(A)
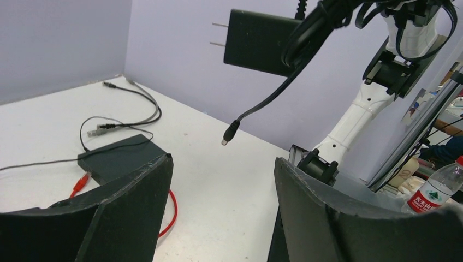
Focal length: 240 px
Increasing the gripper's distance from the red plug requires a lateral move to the right.
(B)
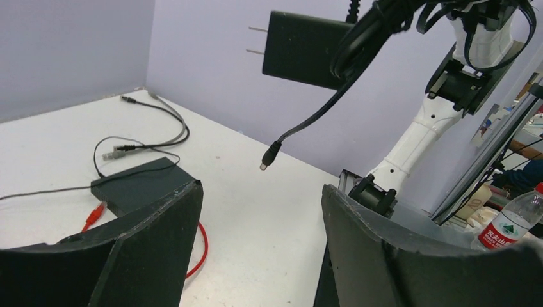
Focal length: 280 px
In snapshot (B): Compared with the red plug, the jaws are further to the right in the image.
